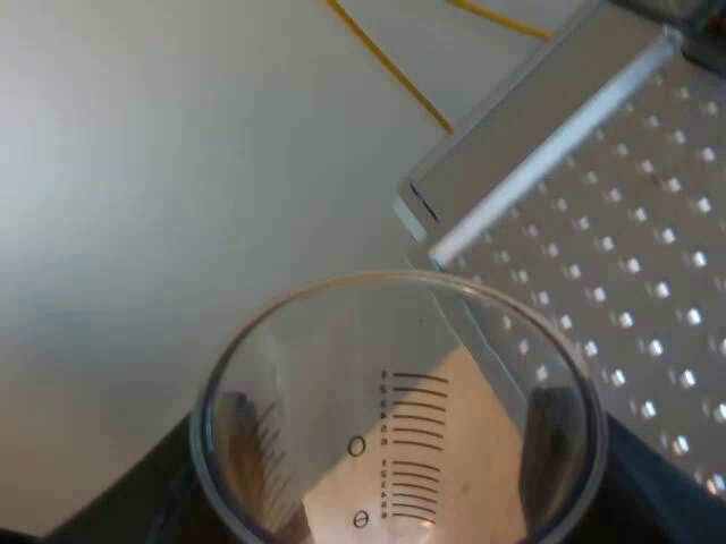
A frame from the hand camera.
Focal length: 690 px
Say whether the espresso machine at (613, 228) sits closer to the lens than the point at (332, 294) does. No
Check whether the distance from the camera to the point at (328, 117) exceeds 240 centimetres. No
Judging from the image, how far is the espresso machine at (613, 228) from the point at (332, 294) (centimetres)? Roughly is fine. roughly 22 centimetres
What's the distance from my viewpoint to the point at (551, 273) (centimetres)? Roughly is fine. Roughly 31 centimetres from the viewpoint.
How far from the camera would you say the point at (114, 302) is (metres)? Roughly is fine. Around 1.06 metres.
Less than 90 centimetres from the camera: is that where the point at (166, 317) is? No
